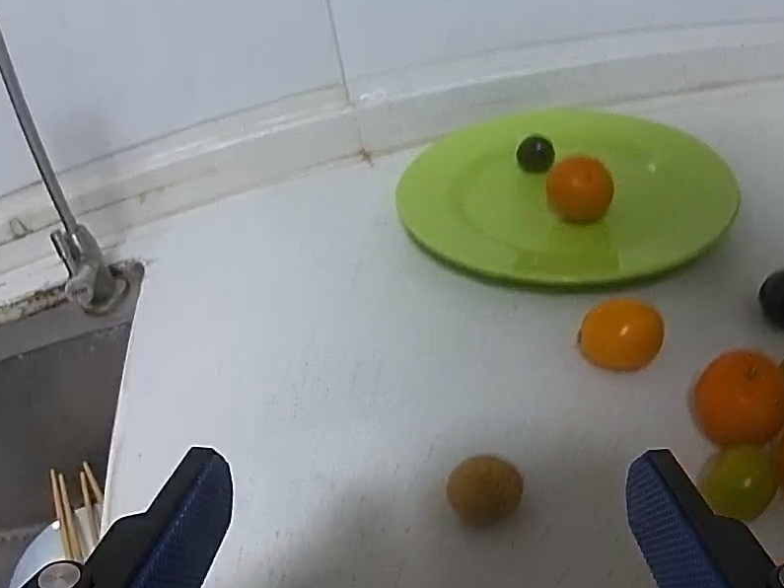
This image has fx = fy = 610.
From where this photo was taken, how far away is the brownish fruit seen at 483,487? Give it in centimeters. 21
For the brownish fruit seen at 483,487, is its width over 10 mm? yes
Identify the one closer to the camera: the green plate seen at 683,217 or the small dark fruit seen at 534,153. green plate
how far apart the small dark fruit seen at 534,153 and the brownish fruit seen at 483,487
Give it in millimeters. 259
